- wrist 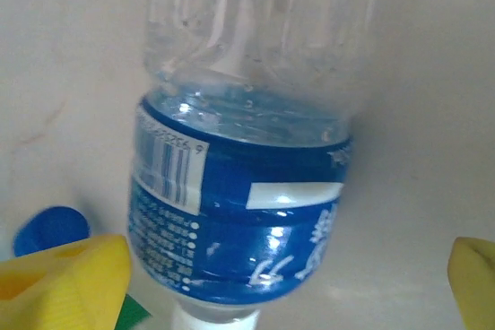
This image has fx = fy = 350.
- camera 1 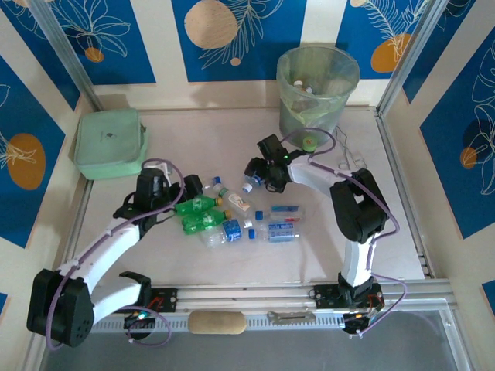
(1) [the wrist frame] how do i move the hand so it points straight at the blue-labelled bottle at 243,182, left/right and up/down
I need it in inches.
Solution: left by 0.4 in, then up by 0.9 in
